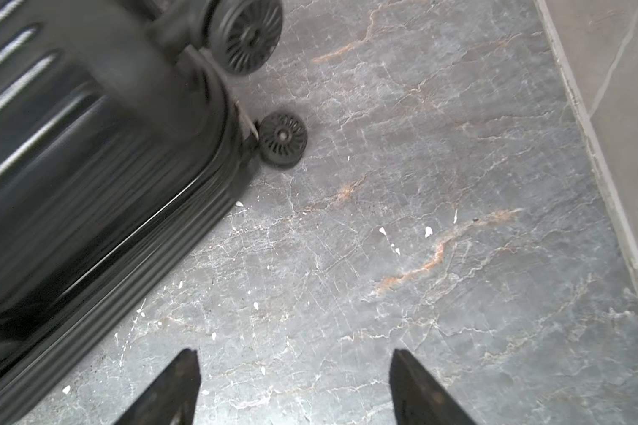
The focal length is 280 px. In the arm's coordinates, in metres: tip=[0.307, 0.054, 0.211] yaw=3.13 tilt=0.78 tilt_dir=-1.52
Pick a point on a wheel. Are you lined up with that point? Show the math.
Wheel: at (283, 131)
Going straight down, the gripper lands at: (314, 319)
Offset right in the picture ≈ -0.033 m
Offset up in the picture ≈ 0.189 m
Picture right, in the arm's axes = (cos(yaw), sin(yaw)) = (cos(3.13), sin(3.13)) = (-1.000, 0.012)
Picture up, in the arm's axes = (-sin(yaw), cos(yaw)) = (-0.012, -1.000)
Move = offset right * picture right + offset up * picture up = -0.033 * (-1.000, 0.012) + 0.189 * (-0.012, -1.000) = (0.031, -0.189) m
New position = tip + move = (0.307, 0.054) + (0.031, -0.189) = (0.338, -0.135) m
Distance to move = sqrt(0.031^2 + (-0.189)^2) = 0.192 m
Lined up (within 0.02 m)? 0.192 >= 0.02, so no
